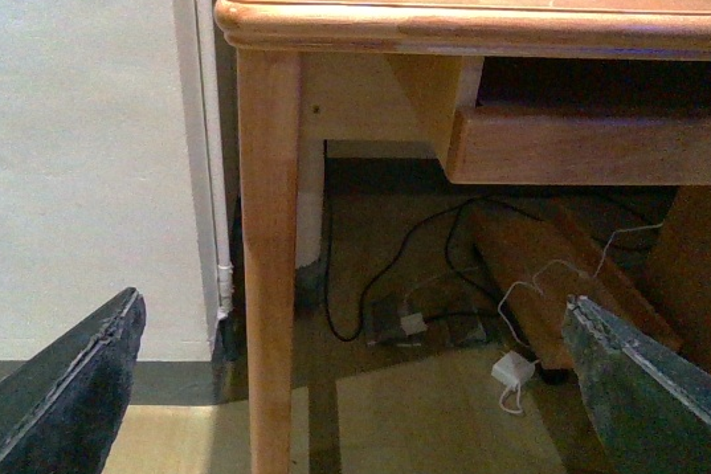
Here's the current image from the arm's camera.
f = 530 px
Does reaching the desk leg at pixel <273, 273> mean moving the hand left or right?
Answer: left
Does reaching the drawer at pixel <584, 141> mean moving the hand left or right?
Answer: right
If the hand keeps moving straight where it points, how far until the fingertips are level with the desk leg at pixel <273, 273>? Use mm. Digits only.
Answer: 238
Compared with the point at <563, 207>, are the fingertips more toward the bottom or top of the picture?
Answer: bottom
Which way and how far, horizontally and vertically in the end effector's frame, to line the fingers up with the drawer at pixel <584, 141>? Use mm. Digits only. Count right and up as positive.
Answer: (161, -59)
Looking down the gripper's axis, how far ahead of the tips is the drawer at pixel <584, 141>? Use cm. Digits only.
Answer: 21.8
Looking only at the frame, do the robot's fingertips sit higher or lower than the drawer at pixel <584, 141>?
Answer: lower
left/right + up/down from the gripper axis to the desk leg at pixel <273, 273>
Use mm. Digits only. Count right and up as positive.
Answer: (-33, -175)
